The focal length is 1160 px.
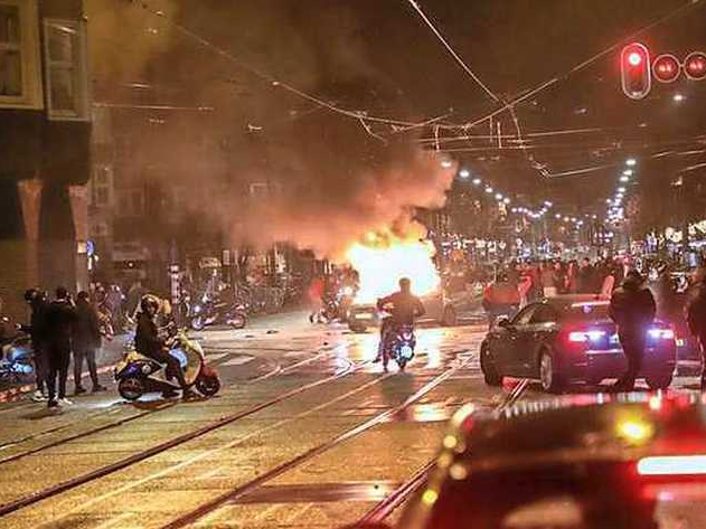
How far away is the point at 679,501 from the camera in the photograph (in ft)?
8.77

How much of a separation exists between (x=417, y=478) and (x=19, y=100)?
14.0 meters

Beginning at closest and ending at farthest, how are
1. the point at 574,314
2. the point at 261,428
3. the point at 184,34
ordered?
the point at 261,428, the point at 574,314, the point at 184,34

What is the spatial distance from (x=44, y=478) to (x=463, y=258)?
65.4 meters

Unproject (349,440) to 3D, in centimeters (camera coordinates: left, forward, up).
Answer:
(3, 1116, -169)

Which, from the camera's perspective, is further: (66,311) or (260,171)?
(260,171)

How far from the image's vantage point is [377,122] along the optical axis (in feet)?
136

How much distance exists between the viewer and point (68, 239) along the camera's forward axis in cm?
2392

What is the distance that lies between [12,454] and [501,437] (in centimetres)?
942

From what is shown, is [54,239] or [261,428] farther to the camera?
[54,239]

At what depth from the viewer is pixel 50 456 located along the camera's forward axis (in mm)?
11196

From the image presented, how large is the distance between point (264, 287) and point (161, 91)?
13637mm

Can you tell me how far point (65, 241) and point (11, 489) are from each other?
15.0 metres

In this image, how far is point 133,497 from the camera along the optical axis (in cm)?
871

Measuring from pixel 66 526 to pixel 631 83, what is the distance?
42.5 feet

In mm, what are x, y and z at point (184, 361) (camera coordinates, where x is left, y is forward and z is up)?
(2331, 16007, -1343)

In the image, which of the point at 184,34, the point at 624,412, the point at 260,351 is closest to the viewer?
the point at 624,412

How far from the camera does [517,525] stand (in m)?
2.67

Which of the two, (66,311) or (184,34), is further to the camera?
(184,34)

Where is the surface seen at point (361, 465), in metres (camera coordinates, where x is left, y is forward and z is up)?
(-0.07, 9.61, -1.67)

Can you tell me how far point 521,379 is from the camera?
645 inches

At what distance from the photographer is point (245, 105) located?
3631 cm

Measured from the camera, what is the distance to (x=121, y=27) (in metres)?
26.9
